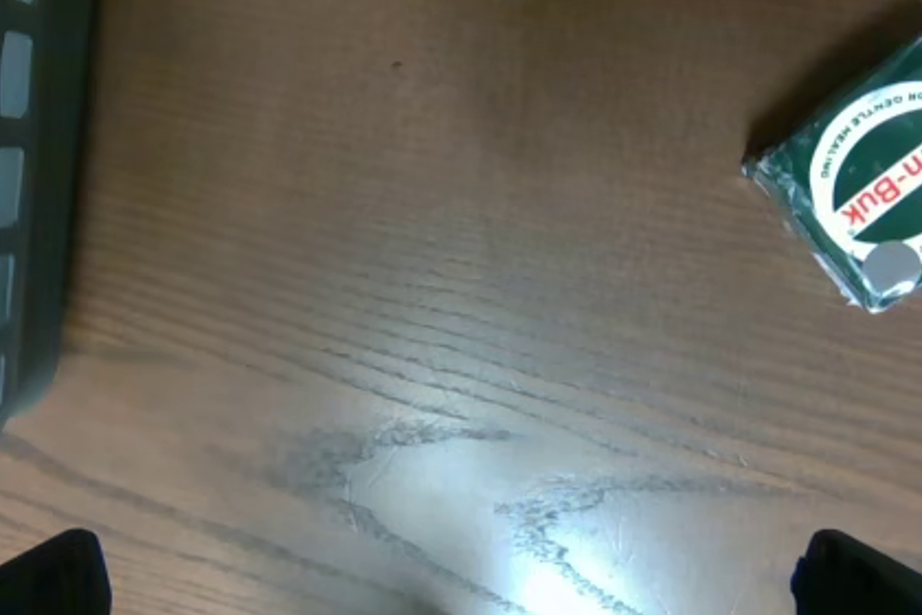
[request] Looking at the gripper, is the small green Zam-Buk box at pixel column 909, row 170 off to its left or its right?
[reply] right
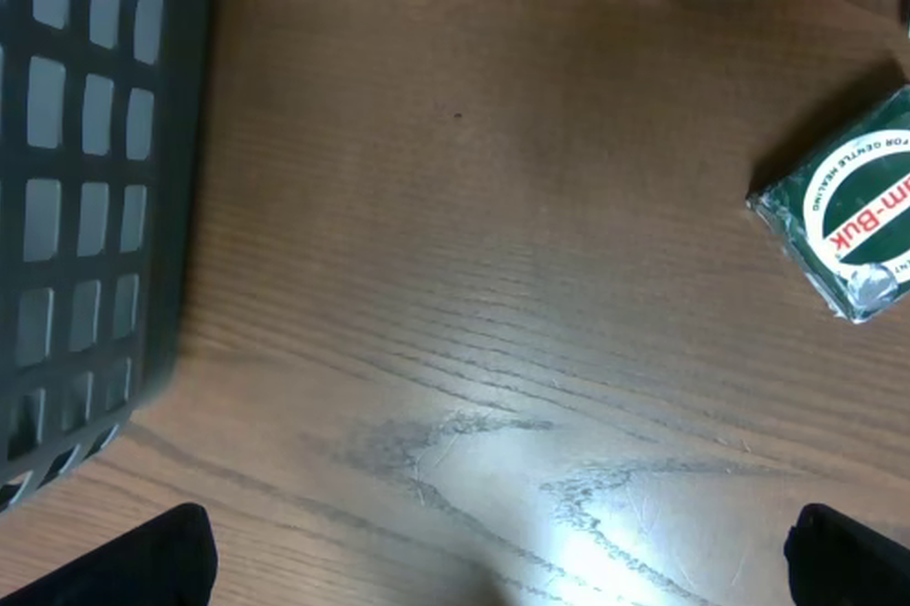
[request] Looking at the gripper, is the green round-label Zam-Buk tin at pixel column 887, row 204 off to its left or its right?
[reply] right
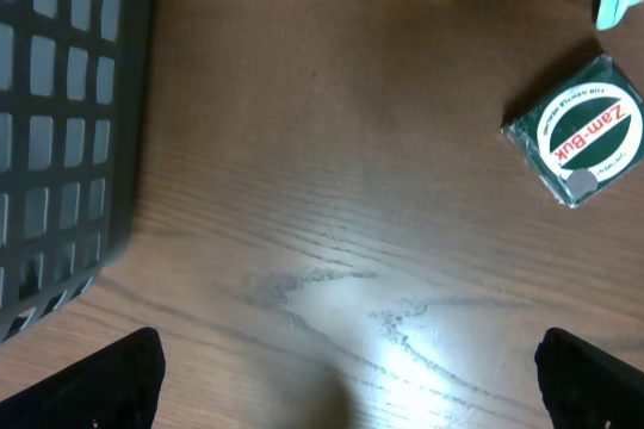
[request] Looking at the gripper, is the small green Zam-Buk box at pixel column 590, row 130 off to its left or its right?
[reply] right
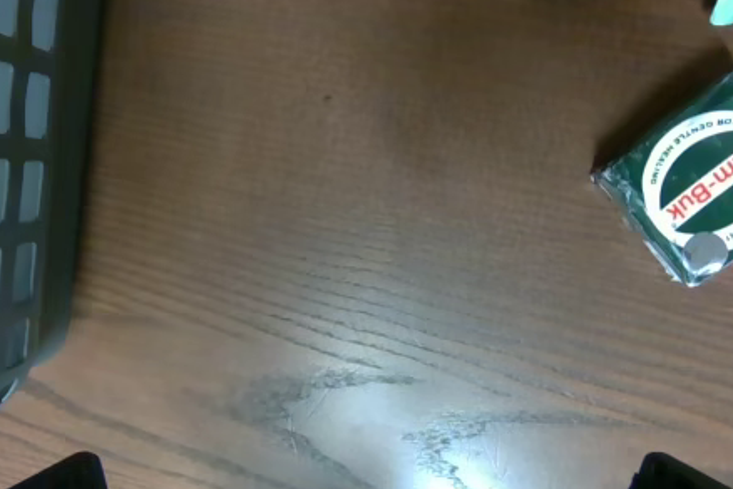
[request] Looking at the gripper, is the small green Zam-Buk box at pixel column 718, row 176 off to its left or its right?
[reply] right
